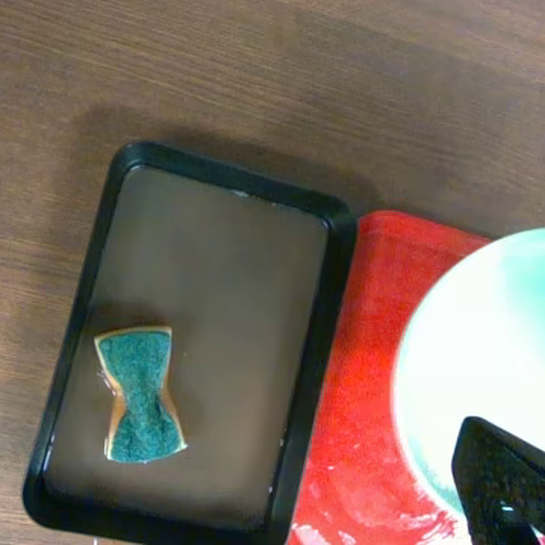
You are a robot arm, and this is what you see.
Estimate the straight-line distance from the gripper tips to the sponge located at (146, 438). 26.6 cm
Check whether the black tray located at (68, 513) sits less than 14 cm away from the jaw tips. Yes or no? no
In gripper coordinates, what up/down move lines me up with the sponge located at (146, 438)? down 18.3 cm
